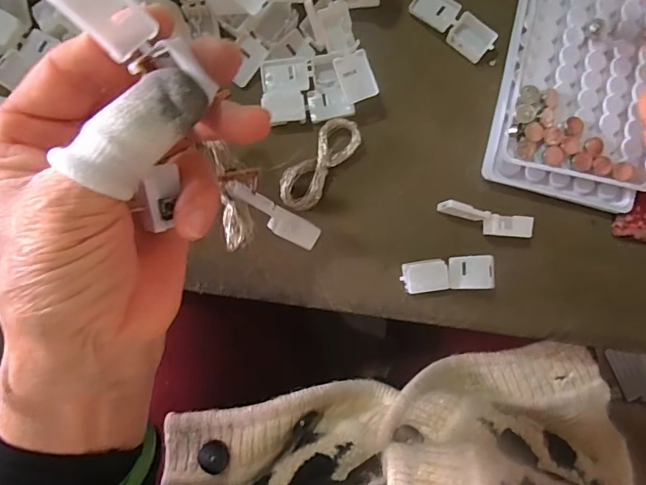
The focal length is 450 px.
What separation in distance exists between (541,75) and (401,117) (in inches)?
3.36

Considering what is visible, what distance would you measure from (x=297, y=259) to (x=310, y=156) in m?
0.063

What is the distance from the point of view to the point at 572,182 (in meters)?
0.266

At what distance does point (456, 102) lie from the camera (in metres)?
0.271

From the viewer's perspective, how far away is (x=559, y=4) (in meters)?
0.250

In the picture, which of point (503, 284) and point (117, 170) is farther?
point (503, 284)

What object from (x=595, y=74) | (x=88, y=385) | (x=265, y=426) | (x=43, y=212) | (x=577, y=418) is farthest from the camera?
(x=577, y=418)

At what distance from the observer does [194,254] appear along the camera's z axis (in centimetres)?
26.4

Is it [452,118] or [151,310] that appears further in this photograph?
[452,118]

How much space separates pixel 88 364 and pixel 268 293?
116mm

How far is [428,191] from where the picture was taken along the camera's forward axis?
0.891ft

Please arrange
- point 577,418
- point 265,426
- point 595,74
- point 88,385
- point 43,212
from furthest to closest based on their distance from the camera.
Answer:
point 577,418
point 265,426
point 595,74
point 88,385
point 43,212

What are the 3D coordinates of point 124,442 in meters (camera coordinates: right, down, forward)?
(-0.090, 0.090, 0.215)

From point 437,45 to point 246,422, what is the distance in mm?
272

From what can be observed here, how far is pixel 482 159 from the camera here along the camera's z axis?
0.268 meters

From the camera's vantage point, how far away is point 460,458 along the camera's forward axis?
0.216 meters

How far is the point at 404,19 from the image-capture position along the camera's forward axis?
27.0 centimetres

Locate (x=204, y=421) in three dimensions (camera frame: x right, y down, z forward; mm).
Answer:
(-78, 118, 308)

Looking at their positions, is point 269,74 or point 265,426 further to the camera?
point 265,426

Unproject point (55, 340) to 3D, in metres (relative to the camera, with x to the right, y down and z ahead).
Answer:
(-0.089, 0.032, 0.156)

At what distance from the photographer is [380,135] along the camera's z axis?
0.893 ft

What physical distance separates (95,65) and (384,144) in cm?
16.3

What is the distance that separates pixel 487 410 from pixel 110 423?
234 mm
